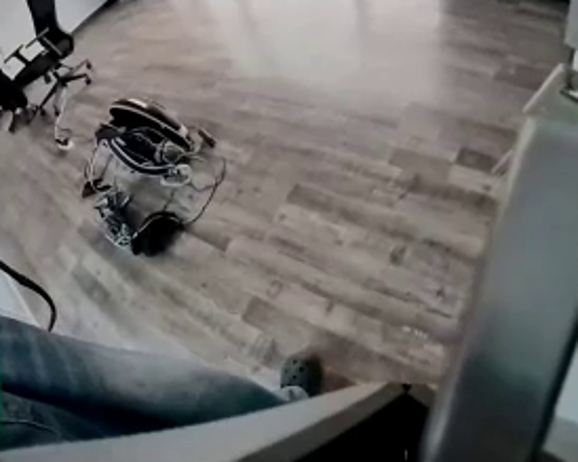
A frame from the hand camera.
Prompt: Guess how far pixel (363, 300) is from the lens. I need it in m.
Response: 1.1 meters.

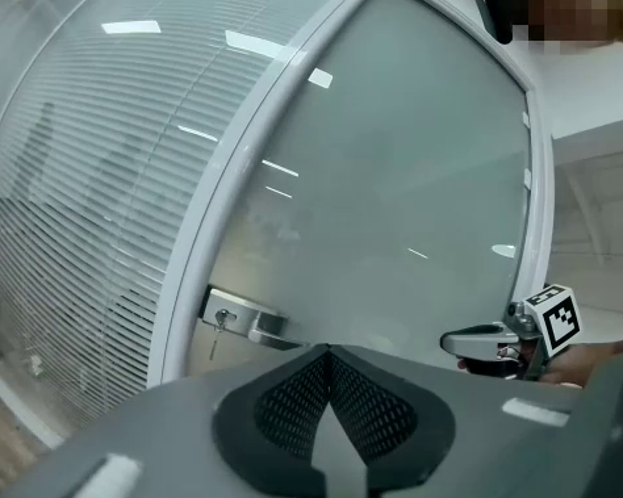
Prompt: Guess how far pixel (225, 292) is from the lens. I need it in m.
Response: 0.4 meters.

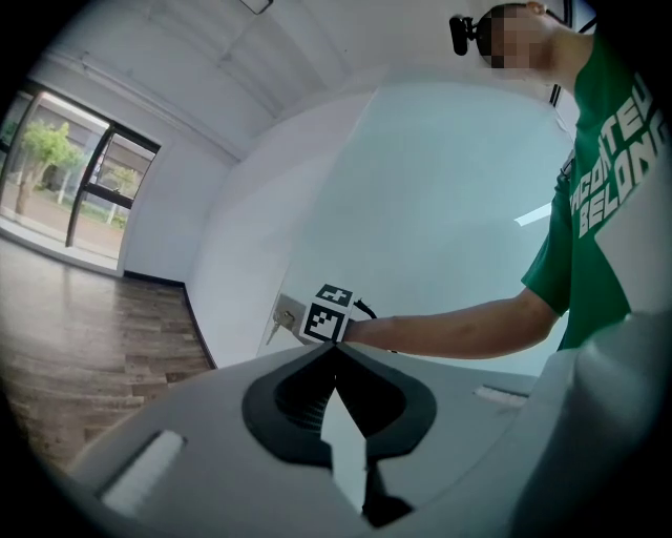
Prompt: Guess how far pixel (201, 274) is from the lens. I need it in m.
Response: 1.5 meters.

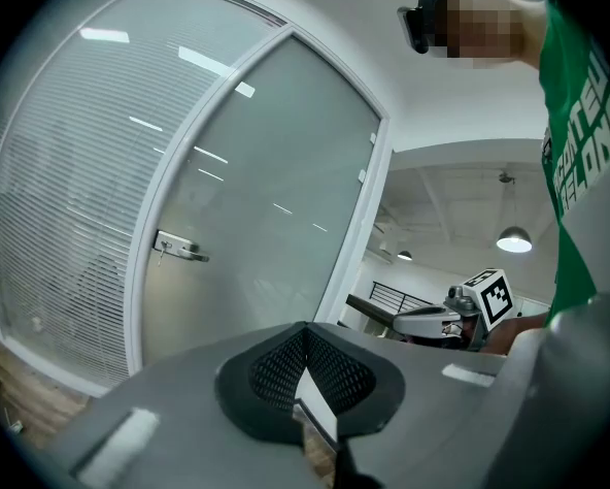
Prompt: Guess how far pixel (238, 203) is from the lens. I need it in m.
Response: 0.6 meters.

